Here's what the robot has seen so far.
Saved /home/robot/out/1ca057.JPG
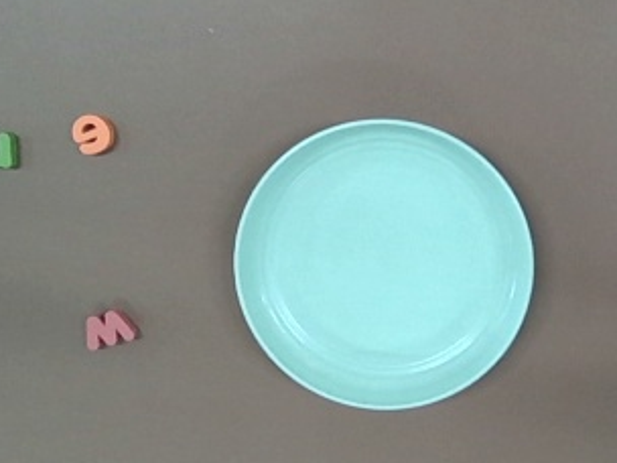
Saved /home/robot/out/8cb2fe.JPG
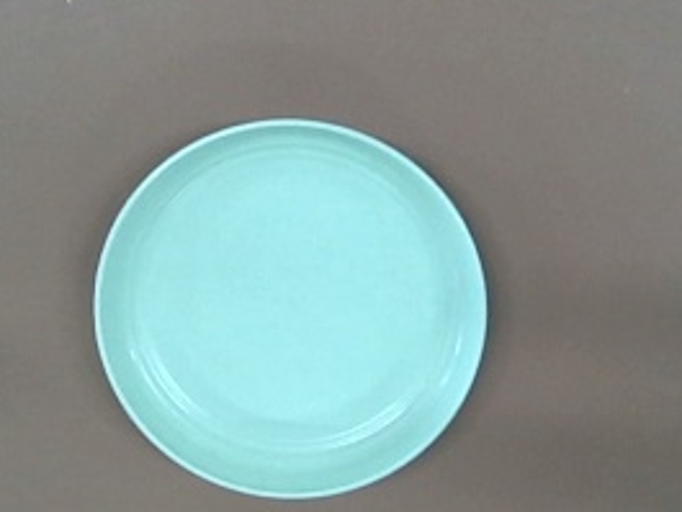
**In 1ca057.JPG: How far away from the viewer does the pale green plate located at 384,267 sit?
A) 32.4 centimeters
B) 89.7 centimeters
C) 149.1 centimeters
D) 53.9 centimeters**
D

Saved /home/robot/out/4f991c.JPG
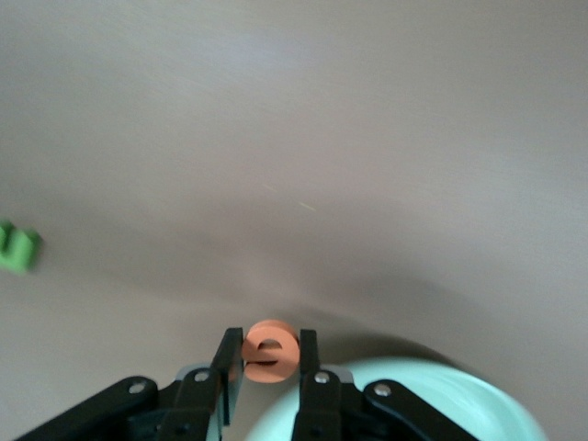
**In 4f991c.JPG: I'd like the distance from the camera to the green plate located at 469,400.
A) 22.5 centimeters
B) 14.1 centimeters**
A

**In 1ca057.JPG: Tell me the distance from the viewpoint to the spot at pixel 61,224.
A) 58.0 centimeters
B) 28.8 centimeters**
A

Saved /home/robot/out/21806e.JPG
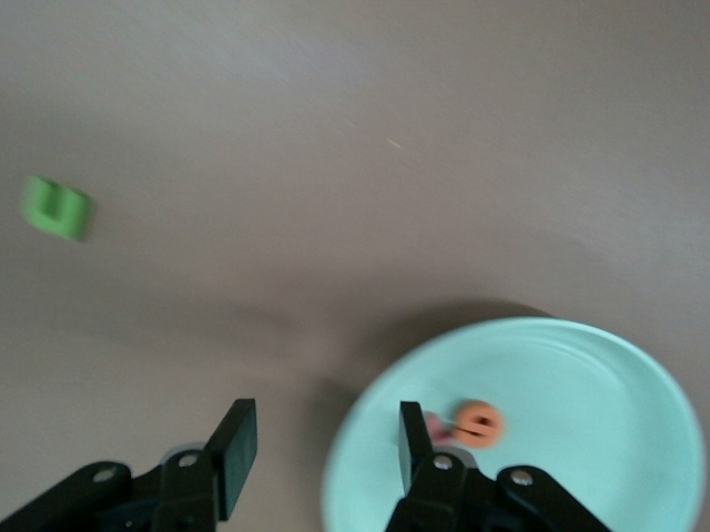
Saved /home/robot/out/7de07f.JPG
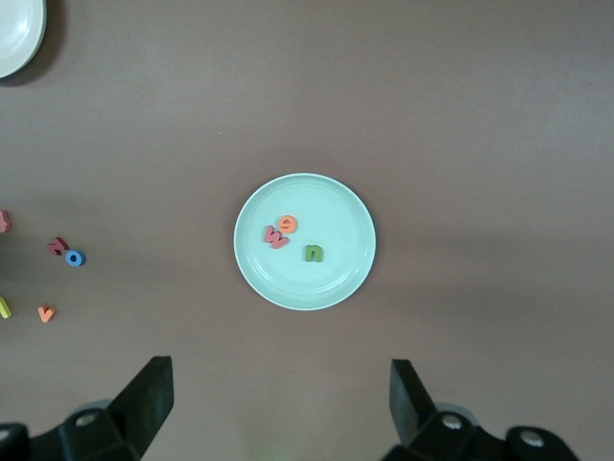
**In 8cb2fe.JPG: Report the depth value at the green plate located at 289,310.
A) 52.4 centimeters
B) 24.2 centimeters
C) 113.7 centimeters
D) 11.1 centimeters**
A

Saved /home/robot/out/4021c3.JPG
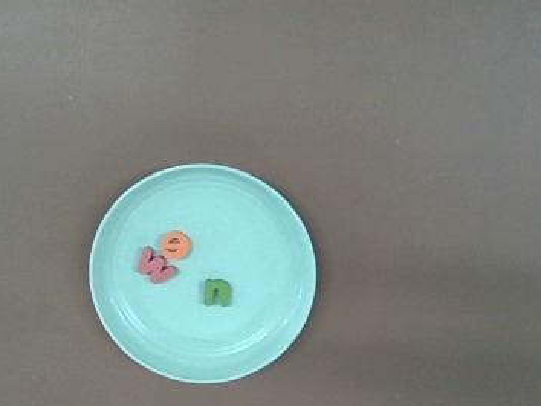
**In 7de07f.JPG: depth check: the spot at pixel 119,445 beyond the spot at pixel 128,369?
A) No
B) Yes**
A

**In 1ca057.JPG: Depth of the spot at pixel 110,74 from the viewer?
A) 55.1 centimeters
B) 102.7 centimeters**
A

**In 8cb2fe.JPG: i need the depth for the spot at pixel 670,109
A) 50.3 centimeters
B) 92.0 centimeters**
A

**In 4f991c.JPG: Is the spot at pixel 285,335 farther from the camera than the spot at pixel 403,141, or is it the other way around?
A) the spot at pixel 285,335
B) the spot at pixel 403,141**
B

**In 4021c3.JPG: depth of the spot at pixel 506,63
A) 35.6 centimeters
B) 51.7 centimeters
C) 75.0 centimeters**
B

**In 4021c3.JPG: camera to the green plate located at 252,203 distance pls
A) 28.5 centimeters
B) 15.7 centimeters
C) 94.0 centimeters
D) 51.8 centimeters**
D

